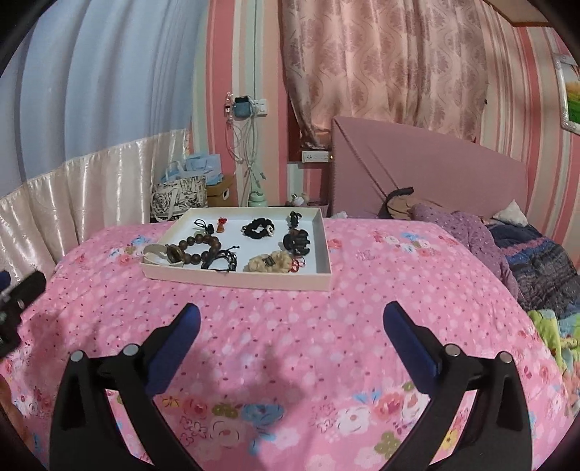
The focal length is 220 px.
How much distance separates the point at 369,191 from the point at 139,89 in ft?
3.766

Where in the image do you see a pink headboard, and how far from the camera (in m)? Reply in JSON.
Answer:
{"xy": [428, 170], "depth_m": 1.099}

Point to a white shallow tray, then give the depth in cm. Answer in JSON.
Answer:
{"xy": [236, 280], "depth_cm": 32.8}

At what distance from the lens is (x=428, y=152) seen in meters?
1.070

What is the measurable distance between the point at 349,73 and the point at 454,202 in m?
1.022

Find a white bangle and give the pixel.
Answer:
(154,254)

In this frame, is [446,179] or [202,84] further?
[446,179]

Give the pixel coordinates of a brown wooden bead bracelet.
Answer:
(198, 247)

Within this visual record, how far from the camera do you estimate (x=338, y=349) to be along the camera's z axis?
240 millimetres

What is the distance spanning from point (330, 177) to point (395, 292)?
969 mm

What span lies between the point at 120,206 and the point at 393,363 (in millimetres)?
845

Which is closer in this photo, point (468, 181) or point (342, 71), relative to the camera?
point (342, 71)

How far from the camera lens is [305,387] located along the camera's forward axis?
197 mm

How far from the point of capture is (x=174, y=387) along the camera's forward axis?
18.1 cm

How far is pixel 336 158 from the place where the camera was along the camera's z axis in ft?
3.490

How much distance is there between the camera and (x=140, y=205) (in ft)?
2.104

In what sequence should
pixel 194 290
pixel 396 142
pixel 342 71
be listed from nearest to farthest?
pixel 194 290 → pixel 342 71 → pixel 396 142

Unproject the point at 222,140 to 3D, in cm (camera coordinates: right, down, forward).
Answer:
(-37.3, -53.7, 110.7)

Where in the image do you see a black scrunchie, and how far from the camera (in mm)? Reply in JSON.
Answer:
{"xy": [258, 228], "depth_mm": 500}

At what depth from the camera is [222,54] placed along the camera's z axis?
857 millimetres

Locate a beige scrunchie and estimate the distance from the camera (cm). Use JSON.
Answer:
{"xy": [270, 263], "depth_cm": 36.3}

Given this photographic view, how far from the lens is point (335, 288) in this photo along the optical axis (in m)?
0.336

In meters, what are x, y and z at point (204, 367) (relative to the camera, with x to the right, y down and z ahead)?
(-0.099, 0.149, 0.211)
